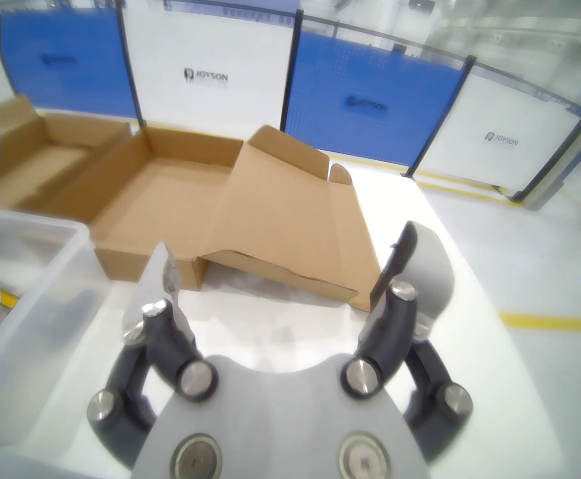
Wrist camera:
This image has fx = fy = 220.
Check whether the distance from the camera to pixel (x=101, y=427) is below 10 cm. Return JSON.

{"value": true}

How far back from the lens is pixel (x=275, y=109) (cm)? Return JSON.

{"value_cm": 214.3}

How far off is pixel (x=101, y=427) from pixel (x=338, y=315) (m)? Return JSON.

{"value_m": 0.270}

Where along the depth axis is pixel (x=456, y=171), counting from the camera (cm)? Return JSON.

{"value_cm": 254.5}

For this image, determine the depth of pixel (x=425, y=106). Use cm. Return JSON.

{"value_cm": 204.4}

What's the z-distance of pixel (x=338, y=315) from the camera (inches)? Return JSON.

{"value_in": 11.4}

